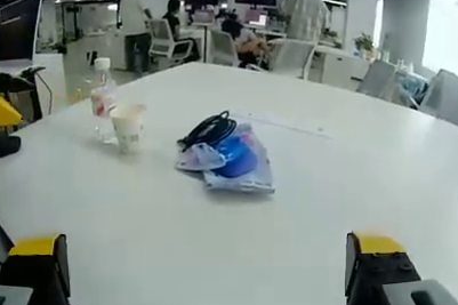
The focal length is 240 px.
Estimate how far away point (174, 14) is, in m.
2.818
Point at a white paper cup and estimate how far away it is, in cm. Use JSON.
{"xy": [126, 118], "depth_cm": 41.2}
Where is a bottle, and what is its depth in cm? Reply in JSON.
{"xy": [103, 93], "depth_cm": 43.9}
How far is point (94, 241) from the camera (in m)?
0.266
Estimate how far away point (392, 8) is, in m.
3.716
